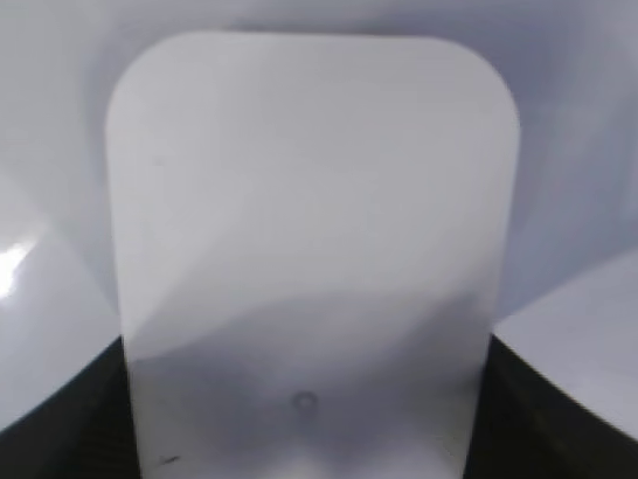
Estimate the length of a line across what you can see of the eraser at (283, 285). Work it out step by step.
Actual size ≈ 6.0 cm
Opposite edges: (118, 285), (497, 285)
Size in pixels = 497 - 118 = 379 px
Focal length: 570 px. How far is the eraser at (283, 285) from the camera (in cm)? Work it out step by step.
Distance = focal length × actual size / size in pixels = 570 × 6.0 / 379 = 9.0 cm
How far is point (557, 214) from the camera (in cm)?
13.2
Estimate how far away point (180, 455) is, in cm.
10.3
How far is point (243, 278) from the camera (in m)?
0.091
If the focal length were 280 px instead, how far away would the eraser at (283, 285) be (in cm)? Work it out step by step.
Distance = focal length × actual size / size in pixels = 280 × 6.0 / 379 = 4.4 cm
